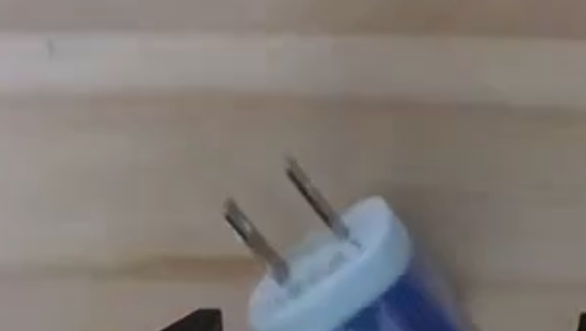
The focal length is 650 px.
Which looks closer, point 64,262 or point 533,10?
point 533,10

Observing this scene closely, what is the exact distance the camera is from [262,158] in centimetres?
12.1

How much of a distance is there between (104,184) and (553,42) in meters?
0.086

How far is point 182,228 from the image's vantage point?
12.6cm

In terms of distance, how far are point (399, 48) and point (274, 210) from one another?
38 millimetres

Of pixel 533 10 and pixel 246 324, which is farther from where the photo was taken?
pixel 246 324

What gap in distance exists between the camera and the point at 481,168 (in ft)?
0.386

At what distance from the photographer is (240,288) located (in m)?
0.128

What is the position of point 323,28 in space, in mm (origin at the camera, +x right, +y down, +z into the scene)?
(6, -23, 115)

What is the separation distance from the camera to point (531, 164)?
117mm

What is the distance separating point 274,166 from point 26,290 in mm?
58

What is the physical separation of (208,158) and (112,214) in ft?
0.074

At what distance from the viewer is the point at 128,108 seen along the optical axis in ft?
0.399

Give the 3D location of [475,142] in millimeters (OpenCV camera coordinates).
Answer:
(33, -4, 117)

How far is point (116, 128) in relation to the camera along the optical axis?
123 mm

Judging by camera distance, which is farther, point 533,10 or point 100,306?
point 100,306

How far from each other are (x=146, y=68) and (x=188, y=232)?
0.032 meters

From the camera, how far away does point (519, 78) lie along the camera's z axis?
113mm

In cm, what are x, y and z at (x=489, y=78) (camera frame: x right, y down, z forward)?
(3.5, -1.5, 11.4)

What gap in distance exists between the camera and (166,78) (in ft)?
0.392
